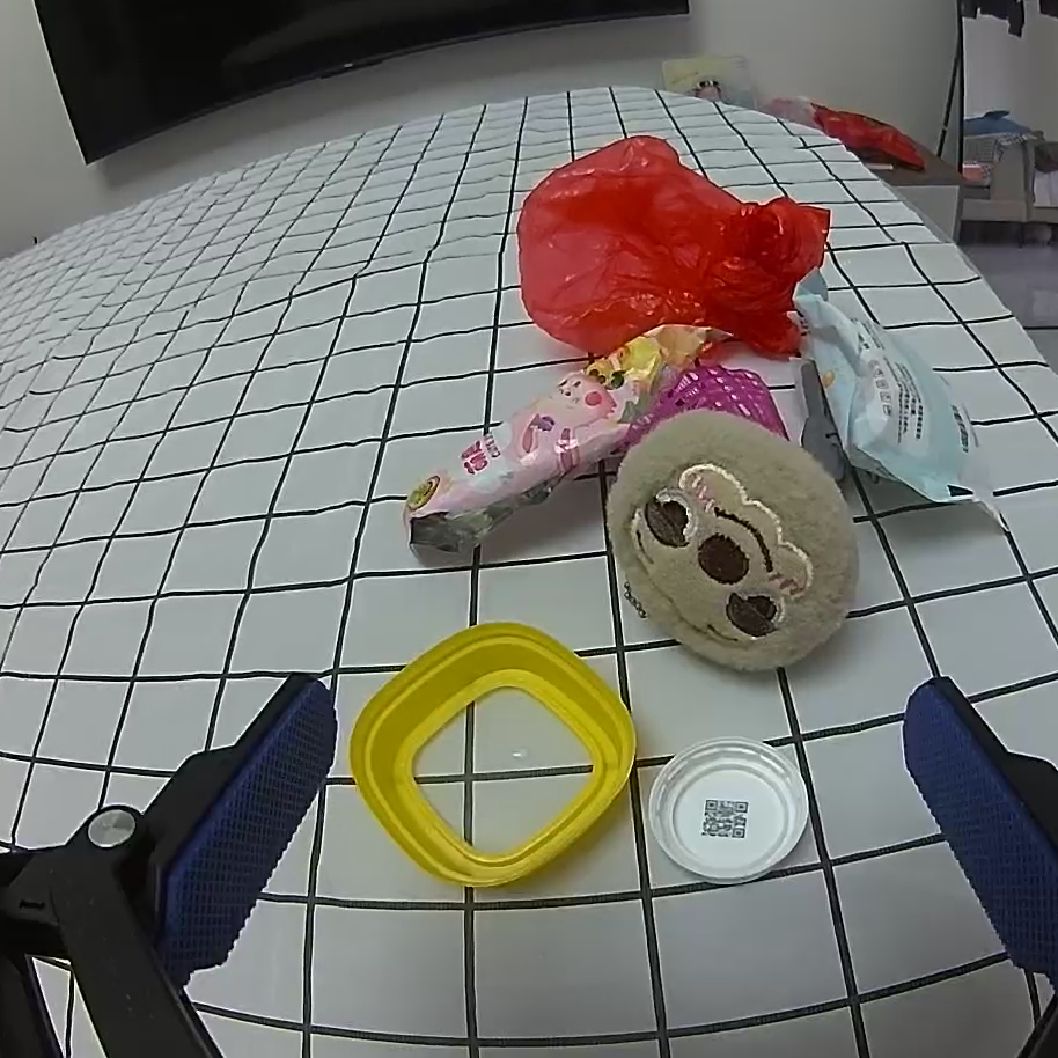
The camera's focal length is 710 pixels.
toward the white round cap at 726,812, the camera-relative depth direction for the red plastic bag at 630,242: closer
Vertical direction in the photo, the white round cap at 726,812 to the red plastic bag at 630,242: up.
Shifting the red plastic bag at 630,242 onto where the pink snack wrapper at 578,425 is means going, along the camera's axes, 18 mm to the left, 83 mm down and 60 mm back.
